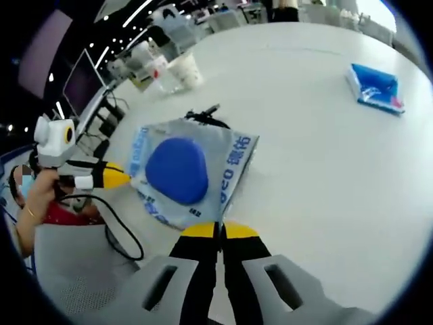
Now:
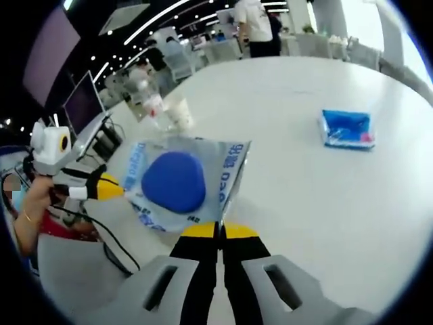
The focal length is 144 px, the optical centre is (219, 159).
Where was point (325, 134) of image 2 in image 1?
[357, 88]
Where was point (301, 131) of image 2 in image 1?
[329, 84]
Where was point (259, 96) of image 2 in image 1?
[275, 52]
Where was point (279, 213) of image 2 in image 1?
[321, 176]
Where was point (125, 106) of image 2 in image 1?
[129, 84]
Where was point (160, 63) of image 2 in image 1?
[162, 38]
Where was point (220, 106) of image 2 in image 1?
[233, 62]
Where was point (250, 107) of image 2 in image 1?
[267, 61]
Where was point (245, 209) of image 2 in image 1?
[277, 170]
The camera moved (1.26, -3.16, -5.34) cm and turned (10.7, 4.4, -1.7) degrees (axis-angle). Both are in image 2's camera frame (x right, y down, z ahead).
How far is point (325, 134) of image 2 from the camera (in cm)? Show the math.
Same point in image 1: (357, 88)
Lens distortion: too large to triangulate
Estimated depth ≈ 21.4 cm
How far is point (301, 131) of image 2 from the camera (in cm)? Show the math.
Same point in image 1: (329, 84)
Lens distortion: too large to triangulate
Estimated depth ≈ 25.8 cm
